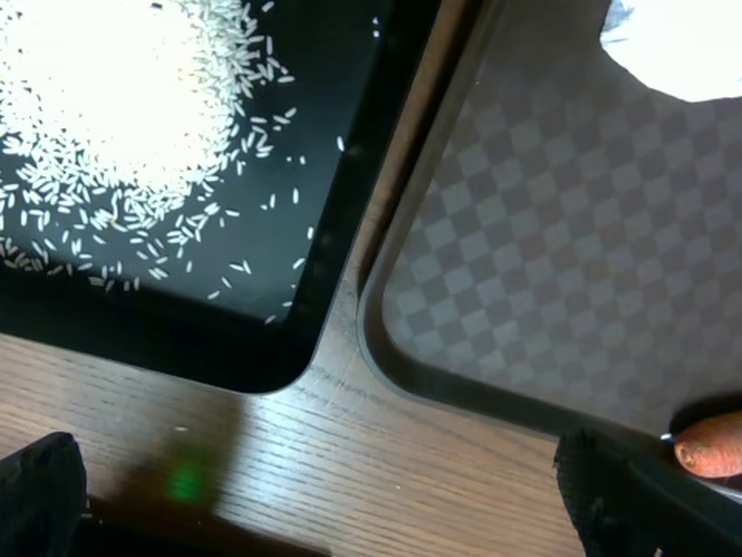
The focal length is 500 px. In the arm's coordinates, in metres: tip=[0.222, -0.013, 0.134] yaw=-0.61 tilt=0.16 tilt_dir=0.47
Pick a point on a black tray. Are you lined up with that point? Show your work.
Black tray: pixel (170, 331)
Spot straight below the gripper: (293, 255)
Offset right in the picture ≈ -0.057 m
Offset up in the picture ≈ -0.035 m
Picture right, in the arm's axes = (cos(yaw), sin(yaw)) = (cos(-0.61), sin(-0.61)) = (0.820, -0.573)
Picture up, in the arm's axes = (-sin(yaw), cos(yaw)) = (0.573, 0.820)
Move = offset right × picture right + offset up × picture up = -0.057 × (0.820, -0.573) + (-0.035) × (0.573, 0.820) = (-0.067, 0.004) m
New position = tip + move = (0.222, -0.013) + (-0.067, 0.004) = (0.155, -0.009) m
Distance to move = √((-0.067)² + 0.004²) = 0.067 m
Lined up (within 0.02 m)? 0.067 ≥ 0.02, so no
